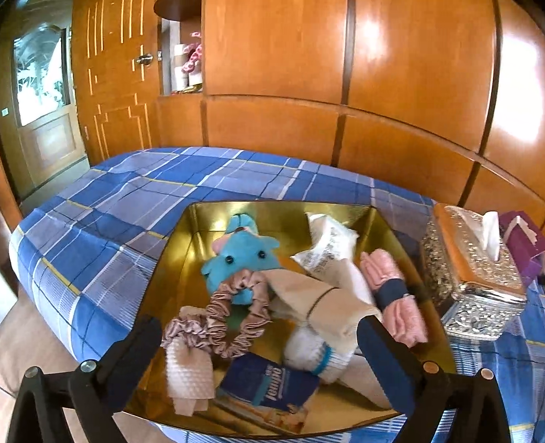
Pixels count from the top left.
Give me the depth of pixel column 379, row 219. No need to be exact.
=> Approximately 12 in.
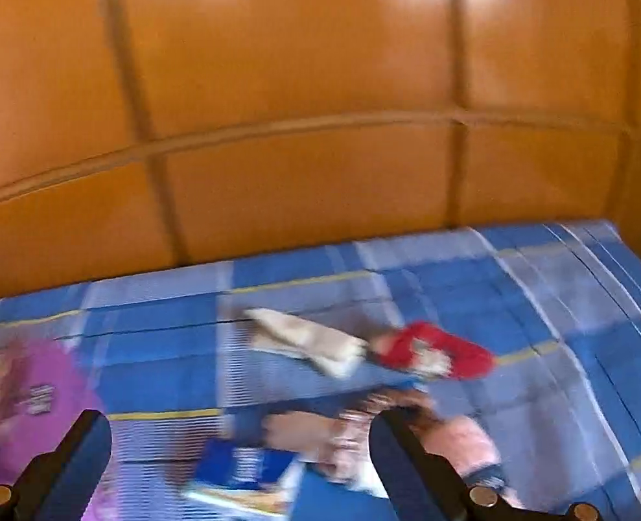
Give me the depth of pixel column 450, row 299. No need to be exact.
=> Approximately 17 in.
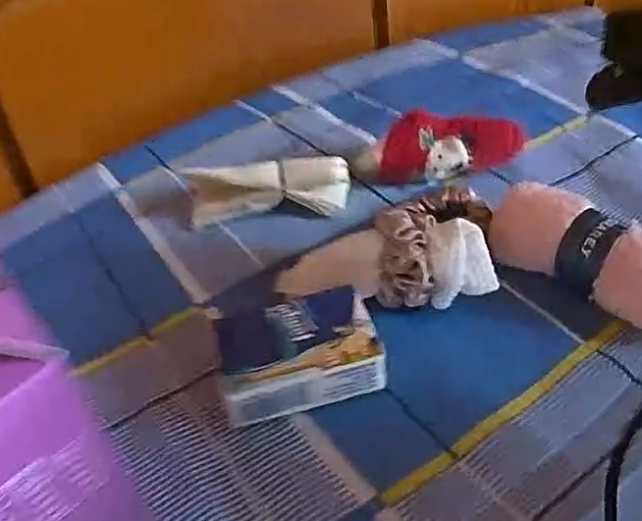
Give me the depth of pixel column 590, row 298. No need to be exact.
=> Approximately 12 in.
